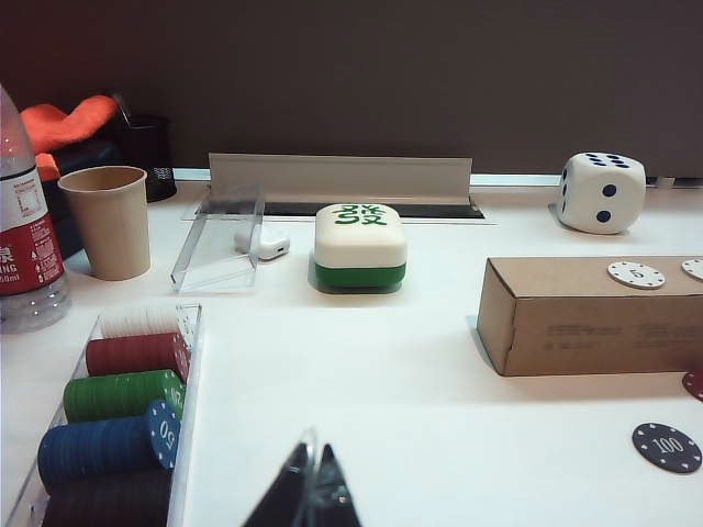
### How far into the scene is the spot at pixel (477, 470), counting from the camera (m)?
0.293 meters.

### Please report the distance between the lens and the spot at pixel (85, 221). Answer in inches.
Depth: 17.6 inches.

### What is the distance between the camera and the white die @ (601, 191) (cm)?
Close to 58.9 centimeters.

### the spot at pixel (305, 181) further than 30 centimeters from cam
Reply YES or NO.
YES

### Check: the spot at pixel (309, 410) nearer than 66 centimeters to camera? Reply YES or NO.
YES

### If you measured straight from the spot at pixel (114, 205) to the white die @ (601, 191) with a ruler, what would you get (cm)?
~52.2 centimeters

